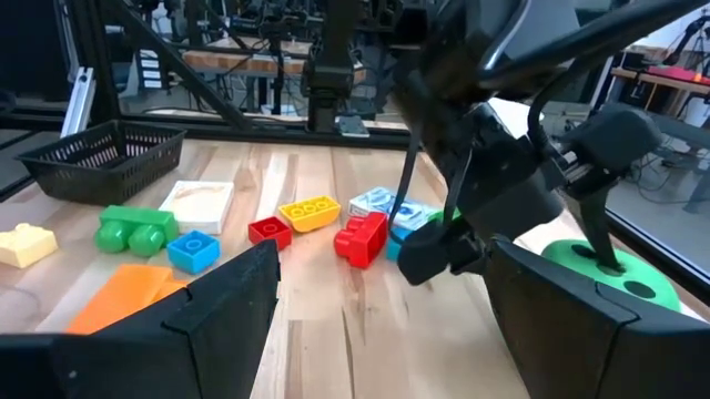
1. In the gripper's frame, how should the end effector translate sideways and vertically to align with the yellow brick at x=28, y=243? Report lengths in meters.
left by 0.293m / down by 0.092m
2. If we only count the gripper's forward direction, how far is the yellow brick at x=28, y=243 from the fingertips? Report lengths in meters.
0.178m
